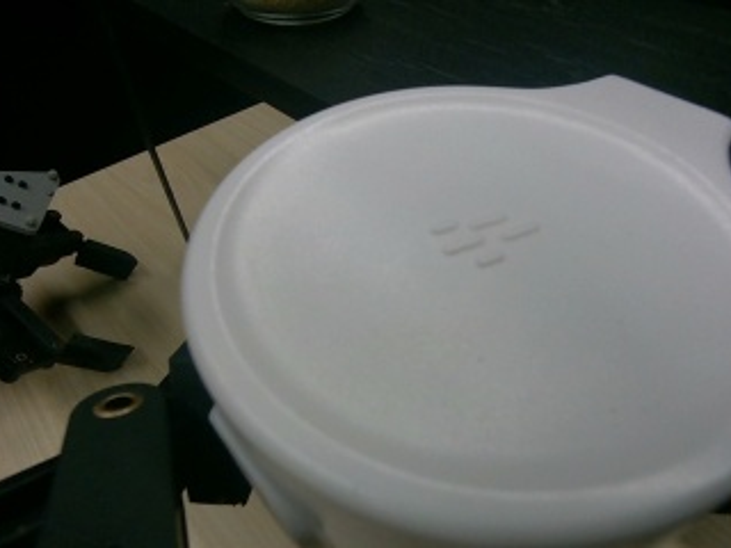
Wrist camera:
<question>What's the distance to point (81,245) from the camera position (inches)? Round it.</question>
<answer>Depth: 15 in.</answer>
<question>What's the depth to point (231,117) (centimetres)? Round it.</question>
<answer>It's about 60 cm away.</answer>
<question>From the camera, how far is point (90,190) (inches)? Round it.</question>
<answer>Its depth is about 20 in.</answer>
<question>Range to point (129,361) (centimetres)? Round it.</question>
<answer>I'd estimate 36 cm.</answer>
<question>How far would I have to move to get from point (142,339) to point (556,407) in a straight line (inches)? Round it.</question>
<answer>approx 14 in</answer>
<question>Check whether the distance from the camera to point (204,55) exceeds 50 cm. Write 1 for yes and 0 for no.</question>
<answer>0</answer>
